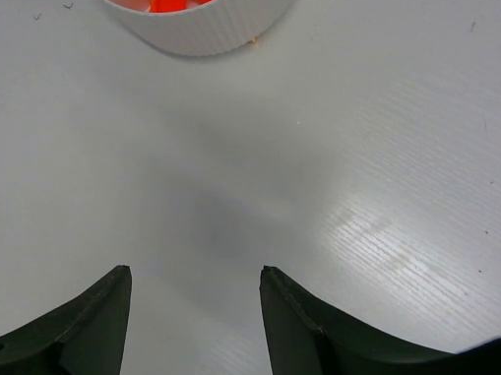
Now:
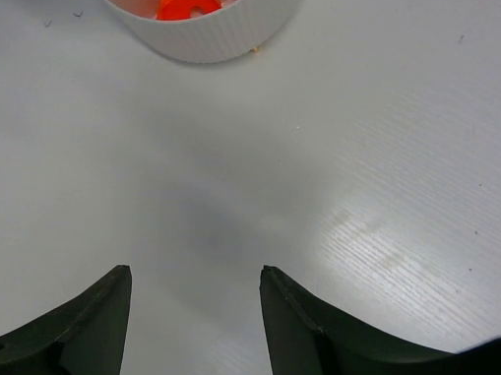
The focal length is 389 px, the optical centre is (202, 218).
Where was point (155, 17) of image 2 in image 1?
[148, 9]
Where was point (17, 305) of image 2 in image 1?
[14, 306]
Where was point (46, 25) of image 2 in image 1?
[38, 17]
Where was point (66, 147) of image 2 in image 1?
[61, 144]
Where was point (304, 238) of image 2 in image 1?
[306, 238]
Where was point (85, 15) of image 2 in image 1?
[77, 6]
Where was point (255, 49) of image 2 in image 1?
[254, 41]
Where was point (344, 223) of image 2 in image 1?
[347, 223]
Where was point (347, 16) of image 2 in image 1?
[352, 4]
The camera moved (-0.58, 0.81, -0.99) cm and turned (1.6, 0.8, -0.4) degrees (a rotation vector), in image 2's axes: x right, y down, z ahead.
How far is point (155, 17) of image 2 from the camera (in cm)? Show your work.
Same point in image 1: (148, 9)
Lens distortion: small
With the camera's turn undone = (148, 9) rotated by (-1.6, -0.8, 0.4) degrees = (145, 22)
Parallax in x = 145 - 155 = -10 px
Pixels from centre = 145 - 202 = -57 px
Depth = (focal length * move right - pixels from centre * move ahead) / parallax = (389 * (-0.58) - (-57) * (-0.99)) / (-10) = (-225.62 - 56.43) / (-10) = -282.05 / (-10) = 28.2 cm
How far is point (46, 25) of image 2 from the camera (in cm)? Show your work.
Same point in image 1: (38, 17)
Lens distortion: small
With the camera's turn undone = (38, 17) rotated by (-1.6, -0.8, 0.4) degrees = (35, 28)
Parallax in x = 35 - 46 = -11 px
Pixels from centre = 35 - 202 = -167 px
Depth = (focal length * move right - pixels from centre * move ahead) / parallax = (389 * (-0.58) - (-167) * (-0.99)) / (-11) = (-225.62 - 165.33) / (-11) = -390.95 / (-11) = 35.5 cm
